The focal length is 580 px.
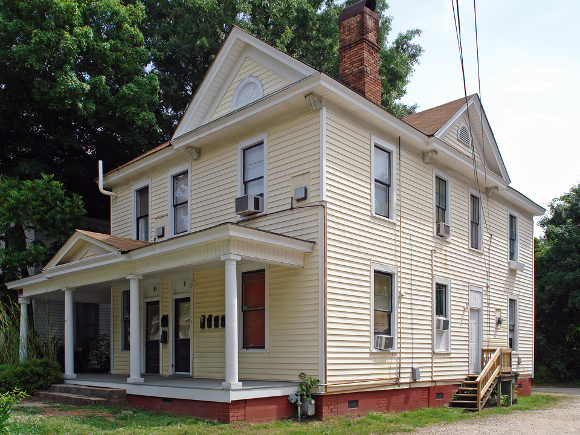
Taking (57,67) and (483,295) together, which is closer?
(483,295)

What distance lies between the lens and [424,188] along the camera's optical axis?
14.8m

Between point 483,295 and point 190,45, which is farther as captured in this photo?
point 190,45

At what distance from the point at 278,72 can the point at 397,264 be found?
16.9ft

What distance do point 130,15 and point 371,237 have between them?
16.9 m

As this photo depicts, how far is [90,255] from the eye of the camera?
47.2ft

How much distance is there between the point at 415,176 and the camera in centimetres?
1449

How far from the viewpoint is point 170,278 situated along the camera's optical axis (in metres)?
15.0

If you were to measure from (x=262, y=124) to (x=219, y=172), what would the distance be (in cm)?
179

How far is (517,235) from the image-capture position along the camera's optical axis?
19.9m

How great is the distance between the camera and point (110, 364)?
56.2 feet

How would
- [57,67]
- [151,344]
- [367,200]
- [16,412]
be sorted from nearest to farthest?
[16,412], [367,200], [151,344], [57,67]

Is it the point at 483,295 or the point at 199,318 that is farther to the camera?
the point at 483,295

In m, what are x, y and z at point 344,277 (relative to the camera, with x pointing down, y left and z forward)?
(1.22, -1.10, 11.80)

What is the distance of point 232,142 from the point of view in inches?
546

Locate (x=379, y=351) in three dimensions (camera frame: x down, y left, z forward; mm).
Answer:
(2856, -1901, 12432)

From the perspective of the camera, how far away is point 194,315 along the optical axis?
14.2 m

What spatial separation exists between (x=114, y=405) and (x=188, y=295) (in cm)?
338

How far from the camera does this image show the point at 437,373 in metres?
14.4

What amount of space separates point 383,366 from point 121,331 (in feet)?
26.6

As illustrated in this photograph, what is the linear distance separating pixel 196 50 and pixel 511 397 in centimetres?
2006

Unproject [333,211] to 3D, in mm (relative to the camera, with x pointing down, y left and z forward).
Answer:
(-116, -885, 11763)

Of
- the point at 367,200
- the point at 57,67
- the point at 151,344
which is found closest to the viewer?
the point at 367,200
